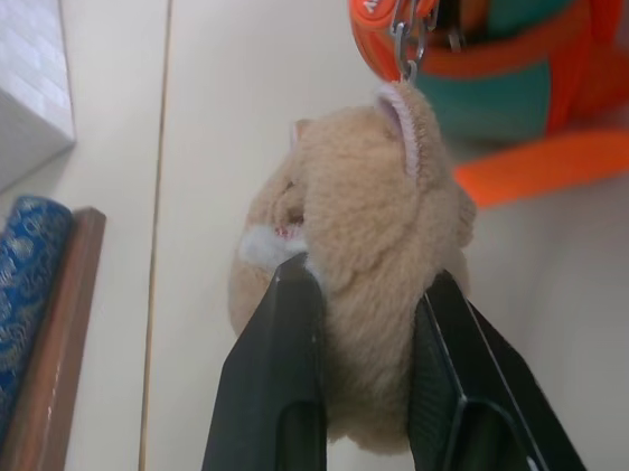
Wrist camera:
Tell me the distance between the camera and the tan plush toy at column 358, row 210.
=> Around 7.7 centimetres
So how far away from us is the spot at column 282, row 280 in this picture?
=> Around 7.1 centimetres
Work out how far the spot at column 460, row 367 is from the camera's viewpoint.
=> Around 6.1 centimetres
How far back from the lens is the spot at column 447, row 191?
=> Around 8.4 centimetres
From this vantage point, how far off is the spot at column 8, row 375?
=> Around 25.9 centimetres
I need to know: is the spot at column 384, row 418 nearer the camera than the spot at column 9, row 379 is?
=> Yes
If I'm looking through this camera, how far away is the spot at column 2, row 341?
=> Around 26.3 centimetres
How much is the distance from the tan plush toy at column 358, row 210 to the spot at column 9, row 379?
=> Around 28.0 centimetres
